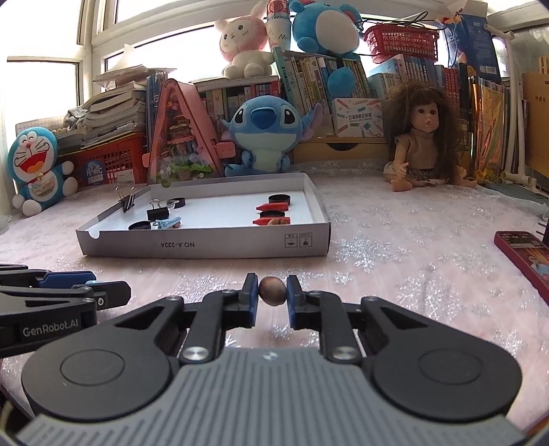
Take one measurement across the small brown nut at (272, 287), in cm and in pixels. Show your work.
Physical span: about 1.6 cm
Opposite edges: (272, 276), (272, 306)
Apparent span = 306 - 276 = 30 px
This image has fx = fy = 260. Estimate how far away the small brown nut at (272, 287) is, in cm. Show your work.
Distance = focal length * physical span / apparent span = 260 * 1.6 / 30 = 13.9 cm
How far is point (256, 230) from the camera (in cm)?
24.2
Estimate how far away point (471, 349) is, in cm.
4.6
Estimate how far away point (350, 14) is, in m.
0.559
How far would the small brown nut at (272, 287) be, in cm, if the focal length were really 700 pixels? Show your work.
Distance = focal length * physical span / apparent span = 700 * 1.6 / 30 = 37.3 cm
